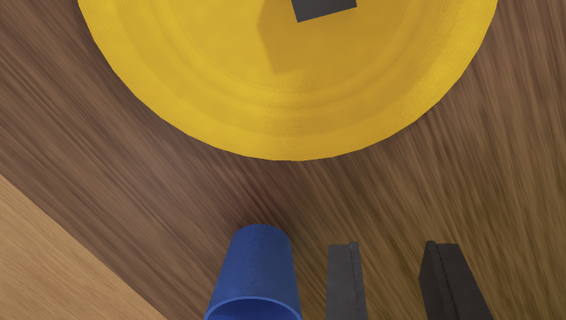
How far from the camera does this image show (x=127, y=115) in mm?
387

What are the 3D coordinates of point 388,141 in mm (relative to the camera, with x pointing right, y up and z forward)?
(87, 15, 395)

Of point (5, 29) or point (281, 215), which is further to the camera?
point (281, 215)

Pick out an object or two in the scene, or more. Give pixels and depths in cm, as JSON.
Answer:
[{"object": "cup", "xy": [256, 277], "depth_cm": 39.5}, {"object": "plate", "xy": [276, 69], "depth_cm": 35.4}]

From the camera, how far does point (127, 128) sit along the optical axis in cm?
39.5

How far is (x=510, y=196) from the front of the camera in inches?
16.81

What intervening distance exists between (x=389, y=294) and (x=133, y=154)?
301mm

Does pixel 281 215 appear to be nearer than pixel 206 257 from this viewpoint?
Yes

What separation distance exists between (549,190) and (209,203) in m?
0.306

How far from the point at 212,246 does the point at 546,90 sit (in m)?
0.326

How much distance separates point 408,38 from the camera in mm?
332

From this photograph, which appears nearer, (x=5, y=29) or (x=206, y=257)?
(x=5, y=29)

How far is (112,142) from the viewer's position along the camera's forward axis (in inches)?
15.90

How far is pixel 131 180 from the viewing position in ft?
1.405

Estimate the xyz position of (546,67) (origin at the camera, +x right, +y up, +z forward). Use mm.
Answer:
(195, 69, 349)

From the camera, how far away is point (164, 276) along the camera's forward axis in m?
0.506

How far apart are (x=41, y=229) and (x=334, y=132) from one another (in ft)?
4.394

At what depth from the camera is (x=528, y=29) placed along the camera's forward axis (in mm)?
333
